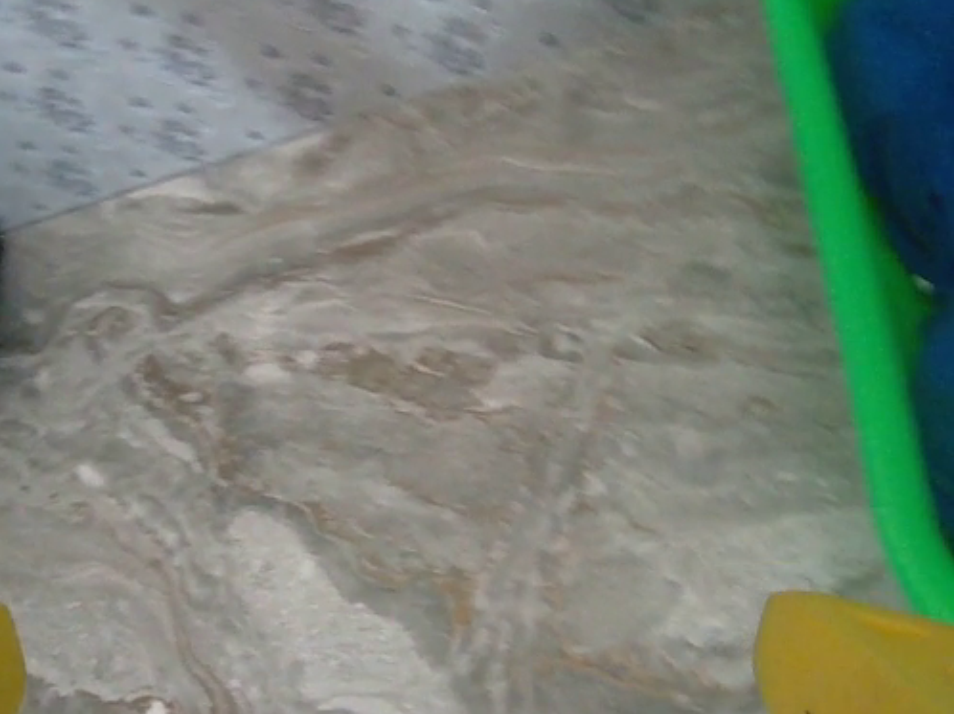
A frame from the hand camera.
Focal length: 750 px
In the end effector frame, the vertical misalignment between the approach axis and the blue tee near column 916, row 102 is 3 centimetres up.
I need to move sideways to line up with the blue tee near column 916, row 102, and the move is 22 centimetres right.
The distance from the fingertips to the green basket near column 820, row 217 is 27 centimetres.
